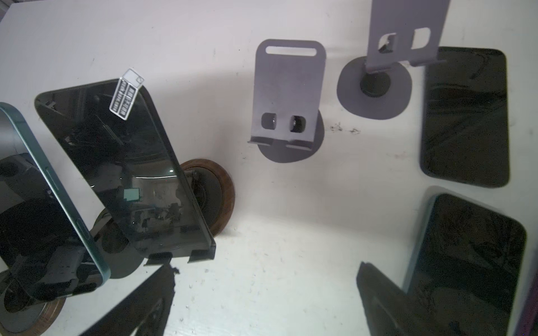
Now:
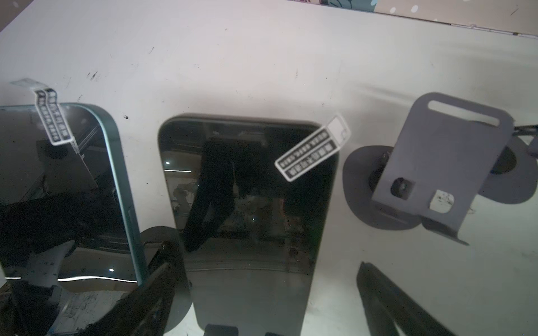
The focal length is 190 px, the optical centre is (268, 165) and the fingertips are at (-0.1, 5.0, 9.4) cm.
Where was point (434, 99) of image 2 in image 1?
[269, 45]
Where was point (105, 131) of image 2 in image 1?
[11, 118]
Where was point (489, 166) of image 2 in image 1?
[321, 88]
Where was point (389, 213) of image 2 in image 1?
[268, 142]
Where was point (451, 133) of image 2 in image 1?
[287, 69]
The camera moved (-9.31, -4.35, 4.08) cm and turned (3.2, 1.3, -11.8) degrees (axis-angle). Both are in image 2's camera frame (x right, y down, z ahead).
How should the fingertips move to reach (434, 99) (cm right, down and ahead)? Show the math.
Match in image 1: (269, 45)
Lens distortion: small
Corrected for the turn = (269, 45) rotated by (-3.2, -1.3, 11.8) degrees = (287, 62)
Disparity in x = 287 - 434 = -147 px
Pixels from centre = 287 - 268 = 19 px
Depth = (focal length * move right - pixels from centre * move ahead) / disparity = (190 * (-9.31) - 19 * 4.08) / (-147) = (-1768.9 - 77.52) / (-147) = -1846.42 / (-147) = 12.6 cm
Right of the camera ≈ 11.1 cm
Down from the camera ≈ -4.1 cm
Offset = (right, down, depth) - fingertips = (11.1, -4.1, 12.6) - (-0.1, 5.0, 9.4) = (11.2, -9.1, 3.2) cm
If I closed now, would that point be between the fingertips? no
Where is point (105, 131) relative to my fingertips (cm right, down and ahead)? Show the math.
Match in image 1: (11, 118)
Lens distortion: small
Corrected for the turn = (11, 118) rotated by (-3.2, -1.3, 11.8) degrees = (18, 76)
Disparity in x = 18 - 105 = -87 px
Pixels from centre = 18 - 268 = -250 px
Depth = (focal length * move right - pixels from centre * move ahead) / disparity = (190 * (-9.31) - (-250) * 4.08) / (-87) = (-1768.9 - (-1020)) / (-87) = -748.9 / (-87) = 8.6 cm
Right of the camera = (x - centre x) * depth / focal length = (105 - 268) * 8.6 / 190 = -7.4 cm
Down from the camera = (y - centre y) * depth / focal length = (131 - 165) * 8.6 / 190 = -1.5 cm
Offset = (right, down, depth) - fingertips = (-7.4, -1.5, 8.6) - (-0.1, 5.0, 9.4) = (-7.3, -6.5, -0.8) cm
If I closed now, would that point be between the fingertips? no
